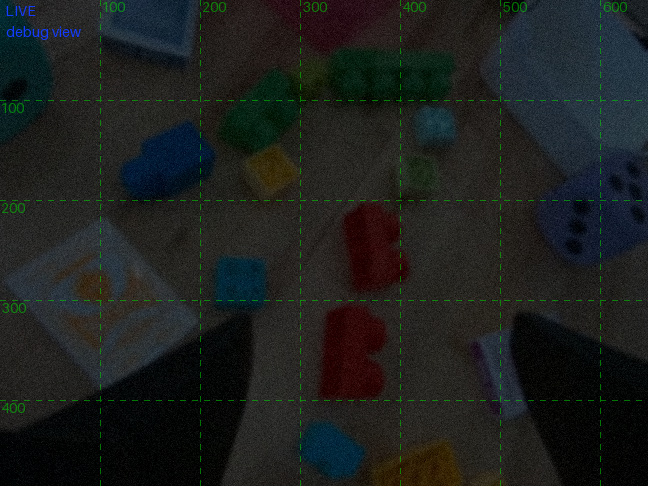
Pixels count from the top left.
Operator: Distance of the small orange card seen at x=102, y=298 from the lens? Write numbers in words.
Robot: Twenty-eight centimetres
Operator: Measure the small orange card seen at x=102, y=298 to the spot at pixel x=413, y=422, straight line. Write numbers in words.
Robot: Twenty-three centimetres
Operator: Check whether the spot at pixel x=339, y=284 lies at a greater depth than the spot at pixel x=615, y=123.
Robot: No
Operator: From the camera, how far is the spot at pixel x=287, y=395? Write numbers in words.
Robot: Thirty-two centimetres
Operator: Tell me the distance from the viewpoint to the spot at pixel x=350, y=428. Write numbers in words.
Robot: Thirty-two centimetres
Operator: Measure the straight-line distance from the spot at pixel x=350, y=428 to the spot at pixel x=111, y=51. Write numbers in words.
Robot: Thirty-three centimetres
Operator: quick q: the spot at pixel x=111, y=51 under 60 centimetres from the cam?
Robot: Yes
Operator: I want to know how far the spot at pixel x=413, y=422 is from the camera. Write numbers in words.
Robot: Thirty-four centimetres
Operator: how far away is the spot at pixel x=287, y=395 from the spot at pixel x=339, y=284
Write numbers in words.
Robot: Nine centimetres
